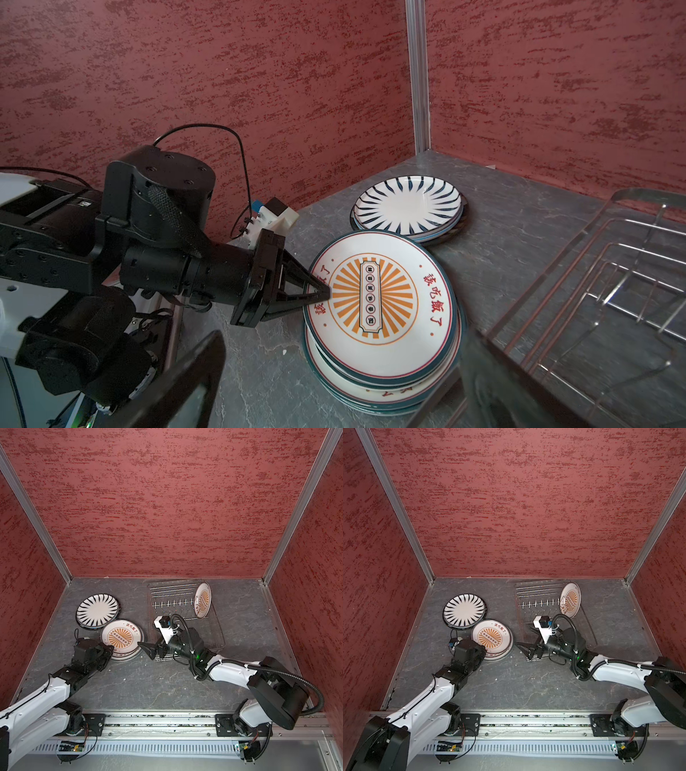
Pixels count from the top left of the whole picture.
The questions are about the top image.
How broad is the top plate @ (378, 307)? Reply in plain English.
Somewhere near 5.9 inches.
